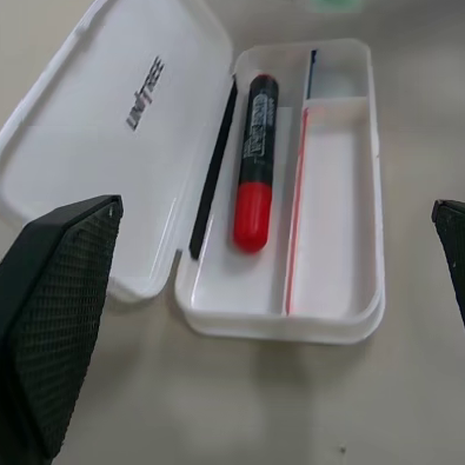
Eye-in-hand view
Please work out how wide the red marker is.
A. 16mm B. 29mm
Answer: A. 16mm
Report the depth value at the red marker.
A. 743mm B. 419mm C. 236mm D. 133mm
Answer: C. 236mm
